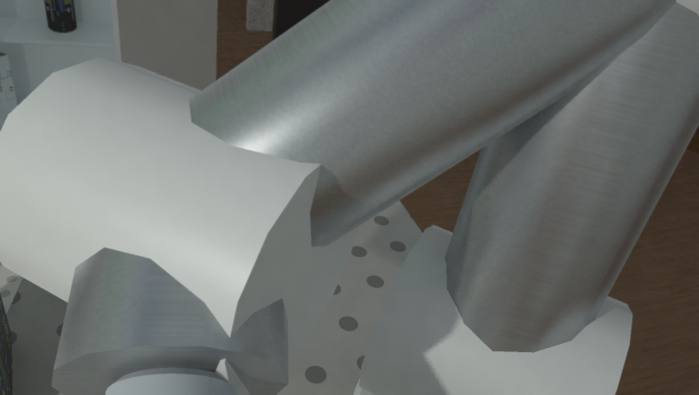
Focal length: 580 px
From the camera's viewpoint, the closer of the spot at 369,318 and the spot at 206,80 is the spot at 369,318.
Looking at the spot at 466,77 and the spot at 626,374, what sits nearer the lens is the spot at 466,77.
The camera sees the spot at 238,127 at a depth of 20.2 centimeters.
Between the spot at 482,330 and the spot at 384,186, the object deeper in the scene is the spot at 482,330.
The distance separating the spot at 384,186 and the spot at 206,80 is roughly 150.3 centimeters.
